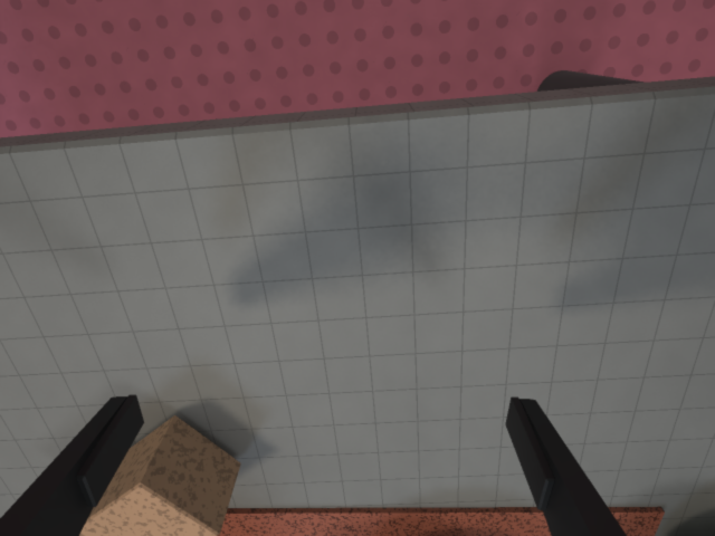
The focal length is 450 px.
distance camera the box at [168, 487]
Give it in inches. Digits only. 6.7
I'd like the distance from the camera to the surface at [468, 103]. Give it in inches. Digits only. 5.8
For this image, determine the depth of the surface at [225, 240]. Give it in inches. Digits only. 6.3
